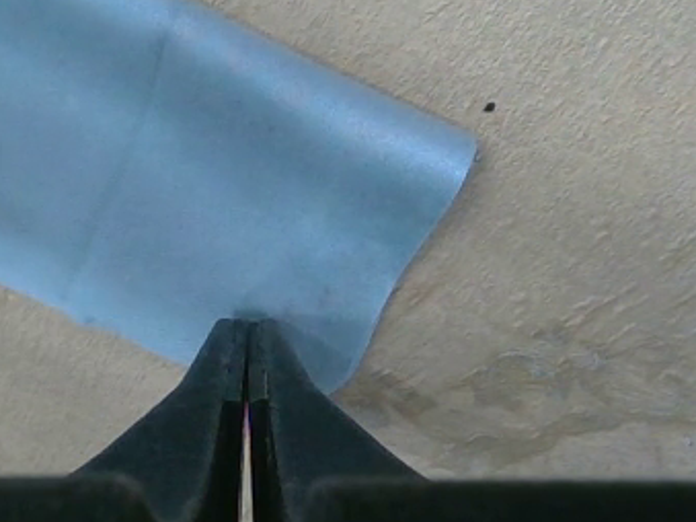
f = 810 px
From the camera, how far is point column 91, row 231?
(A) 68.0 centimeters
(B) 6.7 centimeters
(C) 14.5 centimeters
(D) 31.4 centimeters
(C) 14.5 centimeters
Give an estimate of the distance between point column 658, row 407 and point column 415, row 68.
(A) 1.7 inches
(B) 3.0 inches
(B) 3.0 inches
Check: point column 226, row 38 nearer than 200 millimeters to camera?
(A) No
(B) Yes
(B) Yes
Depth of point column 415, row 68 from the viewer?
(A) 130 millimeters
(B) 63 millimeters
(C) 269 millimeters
(A) 130 millimeters
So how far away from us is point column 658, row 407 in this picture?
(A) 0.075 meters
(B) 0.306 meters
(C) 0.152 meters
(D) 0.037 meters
(C) 0.152 meters
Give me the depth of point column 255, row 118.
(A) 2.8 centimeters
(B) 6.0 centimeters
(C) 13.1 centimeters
(C) 13.1 centimeters
